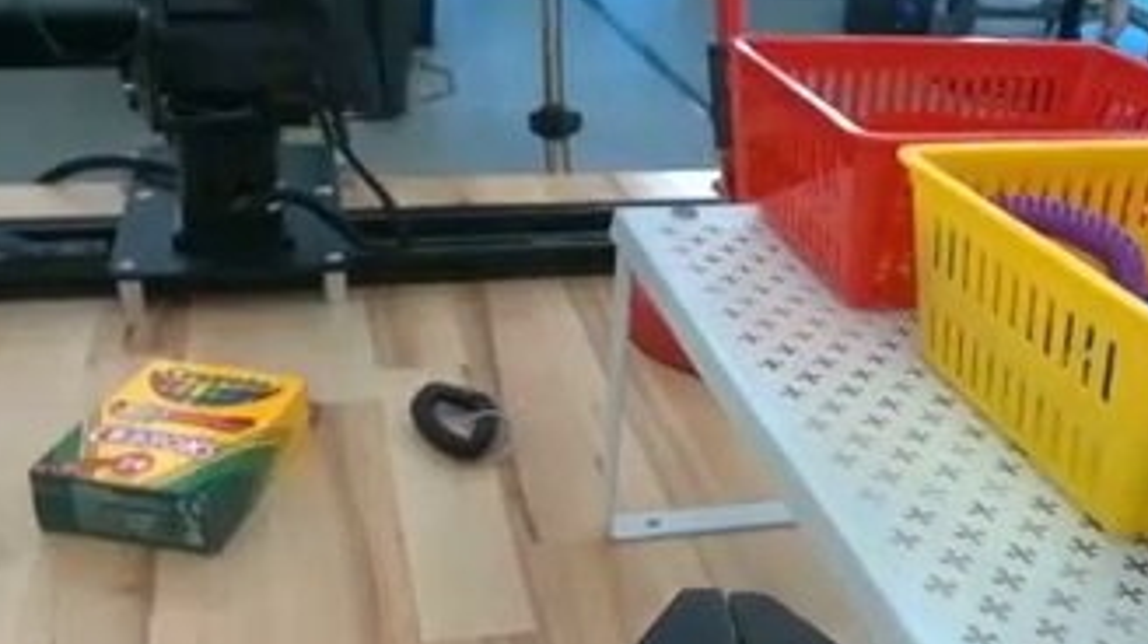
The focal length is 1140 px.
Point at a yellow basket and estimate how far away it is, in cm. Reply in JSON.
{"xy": [1083, 369], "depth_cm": 24.1}
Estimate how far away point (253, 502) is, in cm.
46.5
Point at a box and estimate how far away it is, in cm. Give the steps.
Location: (159, 470)
Edge pixels: (65, 438), (273, 468)
Size in pixels = √((273 − 65)² + (468 − 438)²) = 210 px
True size ≈ 8.1 cm
Depth = focal length × true size ÷ size in pixels = 1140 × 8.1 ÷ 210 = 44.0 cm
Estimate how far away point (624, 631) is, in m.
0.419
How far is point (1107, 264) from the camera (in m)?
0.285
